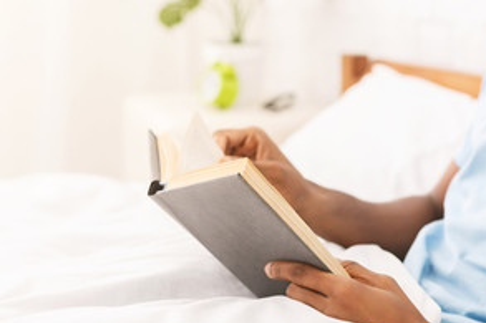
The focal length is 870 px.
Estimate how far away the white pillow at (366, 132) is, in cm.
152.9
